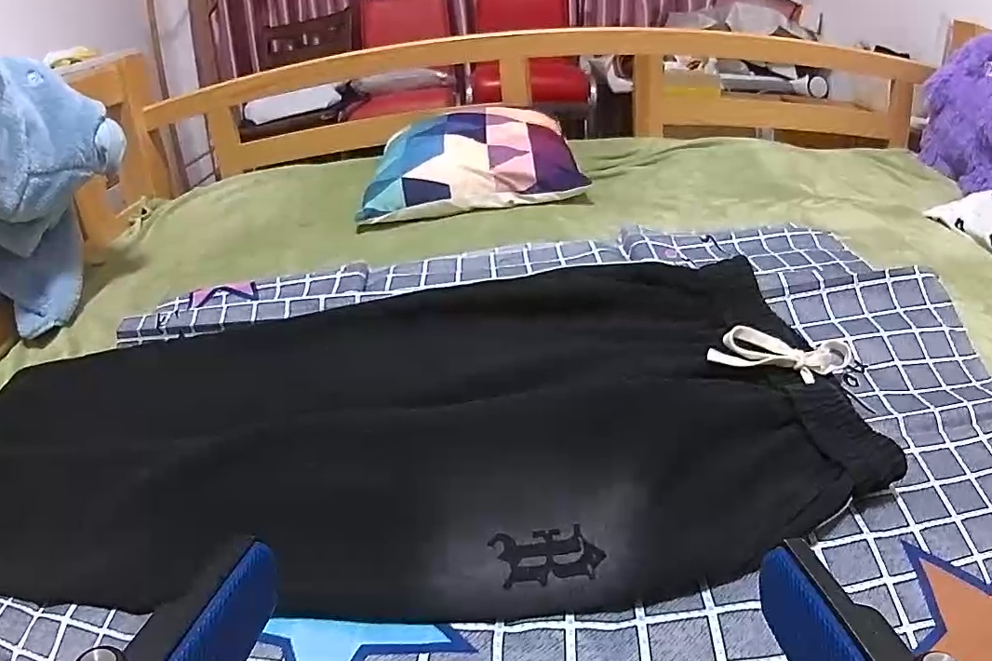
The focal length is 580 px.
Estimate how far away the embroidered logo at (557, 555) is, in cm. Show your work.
Actual size ≈ 6.2 cm
Opposite edges: (503, 563), (600, 549)
Size in pixels = √((600 − 503)² + (563 − 549)²) = 98 px
Distance = focal length × actual size ÷ size in pixels = 580 × 6.2 ÷ 98 = 36.7 cm
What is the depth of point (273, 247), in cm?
84.0
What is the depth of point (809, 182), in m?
0.940
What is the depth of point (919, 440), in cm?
40.2
